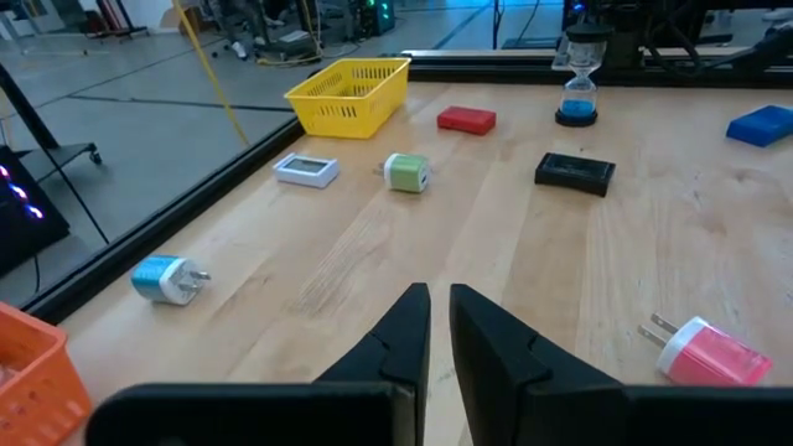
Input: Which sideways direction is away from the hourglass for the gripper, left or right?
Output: left
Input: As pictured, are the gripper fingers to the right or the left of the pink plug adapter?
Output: left
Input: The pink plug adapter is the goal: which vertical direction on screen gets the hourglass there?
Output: down
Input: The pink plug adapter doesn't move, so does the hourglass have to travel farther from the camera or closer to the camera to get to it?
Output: closer
